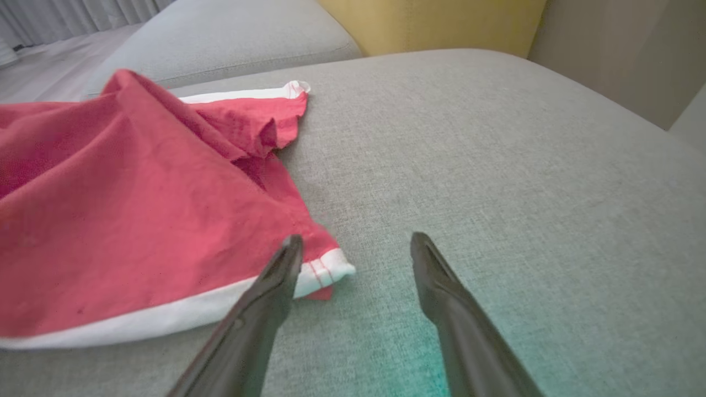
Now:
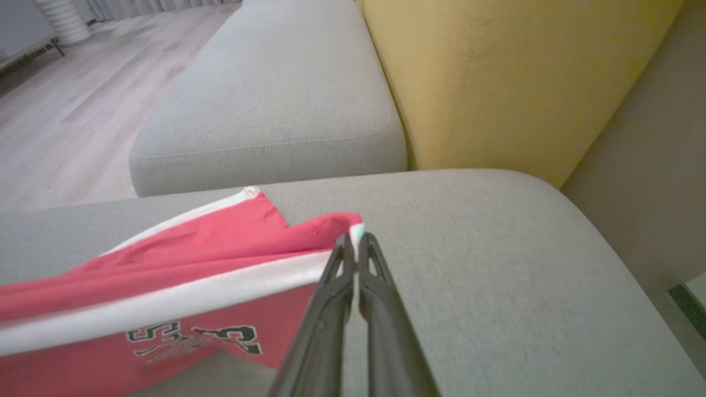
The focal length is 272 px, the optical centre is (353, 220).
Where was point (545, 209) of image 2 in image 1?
[505, 55]
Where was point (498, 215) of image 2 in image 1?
[465, 57]
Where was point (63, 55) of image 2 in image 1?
out of view
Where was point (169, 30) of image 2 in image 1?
[106, 44]
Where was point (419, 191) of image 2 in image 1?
[389, 55]
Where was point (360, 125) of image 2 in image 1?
[322, 42]
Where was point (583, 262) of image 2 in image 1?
[547, 73]
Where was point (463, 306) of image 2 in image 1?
[451, 93]
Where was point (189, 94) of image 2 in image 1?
[140, 40]
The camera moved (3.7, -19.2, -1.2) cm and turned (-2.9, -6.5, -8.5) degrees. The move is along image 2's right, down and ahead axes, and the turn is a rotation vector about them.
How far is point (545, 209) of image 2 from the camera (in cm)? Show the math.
Same point in image 1: (505, 55)
Lens distortion: small
Without the rotation = (505, 55) rotated by (2.9, 6.5, 8.5) degrees = (582, 51)
Disparity in y = 51 - 209 = -158 px
Pixels from centre = 51 - 220 = -169 px
Depth = (focal length * move down - pixels from centre * move ahead) / disparity = (272 * (-19.2) - (-169) * (-1.2)) / (-158) = (-5222.4 - 202.8) / (-158) = -5425.2 / (-158) = 34.3 cm
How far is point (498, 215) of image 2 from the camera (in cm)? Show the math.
Same point in image 1: (465, 57)
Lens distortion: small
Without the rotation = (465, 57) rotated by (2.9, 6.5, 8.5) degrees = (534, 49)
Disparity in y = 49 - 215 = -166 px
Pixels from centre = 49 - 220 = -171 px
Depth = (focal length * move down - pixels from centre * move ahead) / disparity = (272 * (-19.2) - (-171) * (-1.2)) / (-166) = (-5222.4 - 205.2) / (-166) = -5427.6 / (-166) = 32.7 cm
